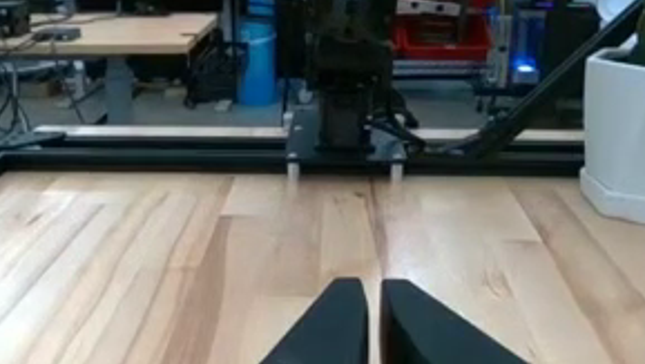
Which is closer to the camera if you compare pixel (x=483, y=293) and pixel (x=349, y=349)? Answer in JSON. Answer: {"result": "pixel (x=349, y=349)"}
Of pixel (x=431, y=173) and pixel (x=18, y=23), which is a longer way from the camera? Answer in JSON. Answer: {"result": "pixel (x=18, y=23)"}
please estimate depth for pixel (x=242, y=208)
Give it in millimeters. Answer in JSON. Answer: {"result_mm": 670}
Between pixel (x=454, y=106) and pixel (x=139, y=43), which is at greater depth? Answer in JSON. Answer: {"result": "pixel (x=454, y=106)"}
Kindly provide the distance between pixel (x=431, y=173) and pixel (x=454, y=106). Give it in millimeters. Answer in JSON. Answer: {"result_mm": 3643}
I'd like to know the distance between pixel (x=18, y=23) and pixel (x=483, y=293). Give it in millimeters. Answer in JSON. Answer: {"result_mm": 2027}
